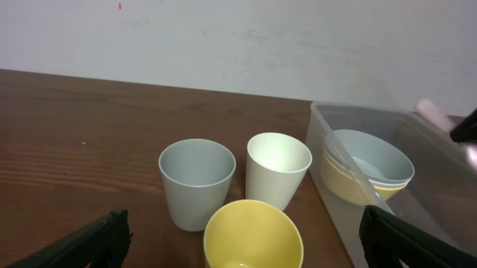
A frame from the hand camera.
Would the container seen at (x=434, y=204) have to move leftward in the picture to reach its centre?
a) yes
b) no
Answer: a)
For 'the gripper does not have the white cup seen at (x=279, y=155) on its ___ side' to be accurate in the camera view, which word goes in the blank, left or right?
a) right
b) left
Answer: b)
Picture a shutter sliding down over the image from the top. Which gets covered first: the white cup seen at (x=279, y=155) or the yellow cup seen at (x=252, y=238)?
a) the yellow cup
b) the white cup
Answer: b)
